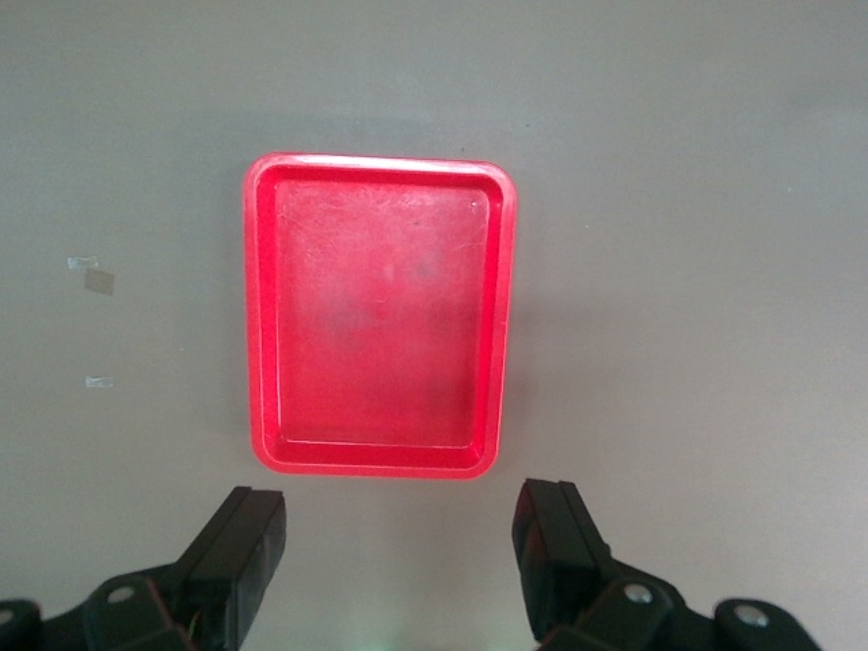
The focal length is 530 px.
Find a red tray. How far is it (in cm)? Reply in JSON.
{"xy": [381, 316], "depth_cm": 56.0}
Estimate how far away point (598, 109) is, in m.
0.518
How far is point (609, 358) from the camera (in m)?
0.575
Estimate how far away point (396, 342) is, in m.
0.567
